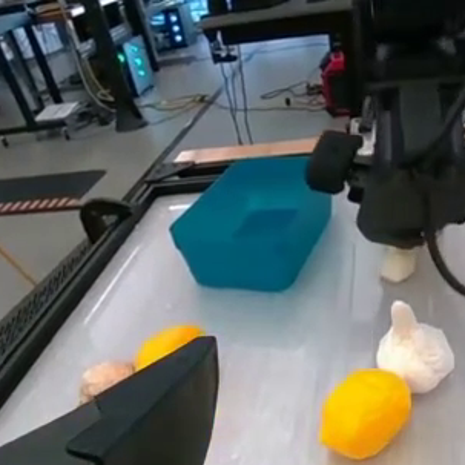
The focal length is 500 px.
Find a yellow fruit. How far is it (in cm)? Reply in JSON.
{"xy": [367, 405], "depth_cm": 31.2}
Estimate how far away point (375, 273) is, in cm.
49.4
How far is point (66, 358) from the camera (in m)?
0.457
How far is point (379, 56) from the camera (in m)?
0.304
